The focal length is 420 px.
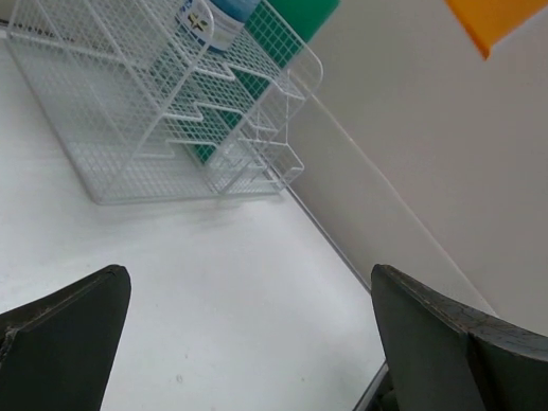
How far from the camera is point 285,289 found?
2.002 ft

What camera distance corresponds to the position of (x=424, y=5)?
75.9 centimetres

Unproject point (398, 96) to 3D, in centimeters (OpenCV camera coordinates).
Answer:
(23.5, -20.5, 80.2)

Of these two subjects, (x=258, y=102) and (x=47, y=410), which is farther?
(x=258, y=102)

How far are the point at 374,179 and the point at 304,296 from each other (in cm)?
32.3

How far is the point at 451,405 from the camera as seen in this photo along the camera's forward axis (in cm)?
8.4

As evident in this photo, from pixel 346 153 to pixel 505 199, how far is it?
1.004 feet

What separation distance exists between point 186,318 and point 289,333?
0.535 ft

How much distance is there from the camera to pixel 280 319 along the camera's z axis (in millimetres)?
557

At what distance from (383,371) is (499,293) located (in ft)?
0.948

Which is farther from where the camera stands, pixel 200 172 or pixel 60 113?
pixel 200 172

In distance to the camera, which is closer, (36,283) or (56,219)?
(36,283)

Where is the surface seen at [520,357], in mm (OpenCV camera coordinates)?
(38, 23, 63)

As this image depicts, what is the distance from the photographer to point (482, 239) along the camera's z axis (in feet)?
2.480

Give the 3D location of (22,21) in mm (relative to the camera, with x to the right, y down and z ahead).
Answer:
(-353, -258, 583)

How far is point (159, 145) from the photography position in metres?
0.640

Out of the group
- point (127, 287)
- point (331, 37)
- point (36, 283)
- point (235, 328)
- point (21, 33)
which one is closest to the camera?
point (127, 287)

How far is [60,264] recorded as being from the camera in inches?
15.42

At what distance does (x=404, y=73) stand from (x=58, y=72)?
58.8 centimetres

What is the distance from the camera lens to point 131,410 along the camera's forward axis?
34.3 centimetres

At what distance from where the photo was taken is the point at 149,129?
0.416 m

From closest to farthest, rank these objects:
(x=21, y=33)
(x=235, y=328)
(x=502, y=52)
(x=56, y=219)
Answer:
(x=56, y=219) → (x=235, y=328) → (x=21, y=33) → (x=502, y=52)

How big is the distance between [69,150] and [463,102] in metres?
0.643
